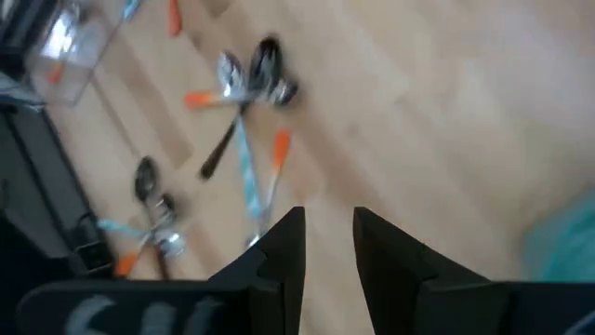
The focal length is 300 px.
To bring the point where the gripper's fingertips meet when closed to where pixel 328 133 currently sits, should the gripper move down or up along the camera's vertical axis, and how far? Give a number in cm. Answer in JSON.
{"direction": "up", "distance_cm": 5.8}

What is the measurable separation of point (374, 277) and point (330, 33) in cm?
30.3

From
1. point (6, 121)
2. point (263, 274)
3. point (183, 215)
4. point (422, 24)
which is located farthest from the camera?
point (6, 121)

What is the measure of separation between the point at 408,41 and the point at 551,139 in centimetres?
15.3

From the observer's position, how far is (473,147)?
0.277 meters

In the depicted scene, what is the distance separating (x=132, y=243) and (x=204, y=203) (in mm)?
161

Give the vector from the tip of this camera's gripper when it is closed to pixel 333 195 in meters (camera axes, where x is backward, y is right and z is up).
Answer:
(-0.223, 0.025, -0.011)

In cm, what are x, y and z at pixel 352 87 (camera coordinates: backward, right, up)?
(-32.0, 5.5, 8.7)

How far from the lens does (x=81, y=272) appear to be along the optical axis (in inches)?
17.79

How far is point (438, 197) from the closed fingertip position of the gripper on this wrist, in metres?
0.218

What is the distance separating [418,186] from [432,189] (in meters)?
0.013

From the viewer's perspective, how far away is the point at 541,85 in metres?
0.254

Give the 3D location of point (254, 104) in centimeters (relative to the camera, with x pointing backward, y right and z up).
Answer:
(-37.0, -5.7, 7.9)

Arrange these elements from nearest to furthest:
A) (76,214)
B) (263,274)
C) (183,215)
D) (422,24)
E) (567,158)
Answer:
1. (263,274)
2. (567,158)
3. (422,24)
4. (183,215)
5. (76,214)

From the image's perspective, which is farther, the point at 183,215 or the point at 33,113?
the point at 33,113

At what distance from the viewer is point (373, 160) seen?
31.4cm

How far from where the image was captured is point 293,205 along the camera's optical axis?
353mm

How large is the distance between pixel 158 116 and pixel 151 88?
0.145ft

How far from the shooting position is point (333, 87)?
0.329m

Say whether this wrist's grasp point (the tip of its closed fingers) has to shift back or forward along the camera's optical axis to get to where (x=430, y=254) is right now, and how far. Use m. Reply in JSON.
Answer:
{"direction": "back", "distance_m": 0.040}

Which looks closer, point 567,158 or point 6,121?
point 567,158

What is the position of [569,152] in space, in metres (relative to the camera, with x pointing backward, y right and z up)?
(-0.248, 0.223, 0.014)

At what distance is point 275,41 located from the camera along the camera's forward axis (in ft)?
1.085

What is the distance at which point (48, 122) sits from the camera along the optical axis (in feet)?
1.814

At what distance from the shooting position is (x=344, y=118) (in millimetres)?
325

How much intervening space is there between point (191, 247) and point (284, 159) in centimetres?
18.9

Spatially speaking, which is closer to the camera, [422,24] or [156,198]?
[422,24]
